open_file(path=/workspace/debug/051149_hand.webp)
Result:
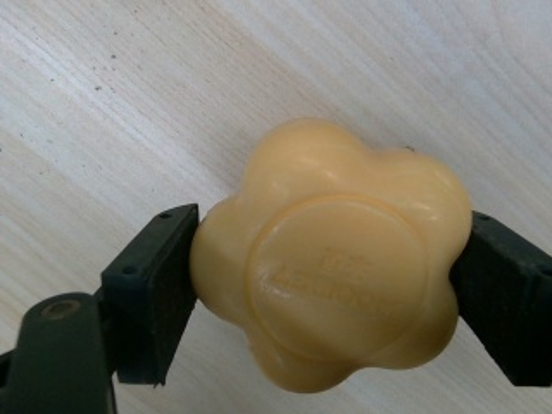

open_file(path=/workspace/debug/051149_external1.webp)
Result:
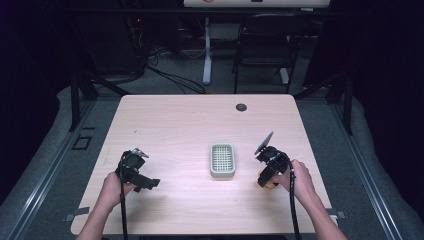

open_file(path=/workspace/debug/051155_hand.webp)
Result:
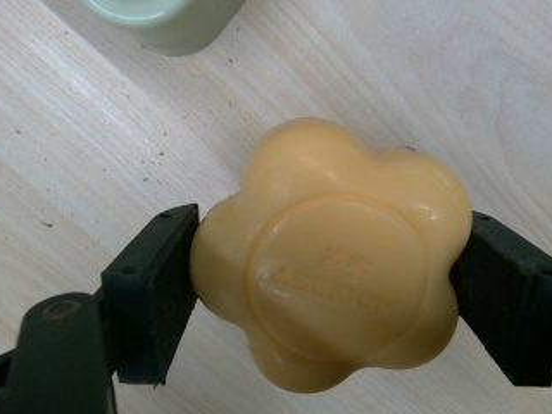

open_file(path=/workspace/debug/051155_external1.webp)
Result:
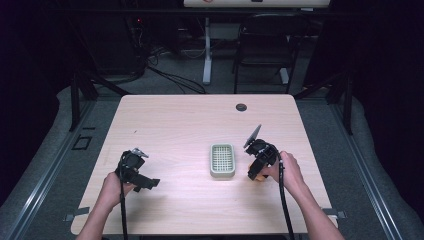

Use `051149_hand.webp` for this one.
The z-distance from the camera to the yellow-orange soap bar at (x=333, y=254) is 0.07 meters.
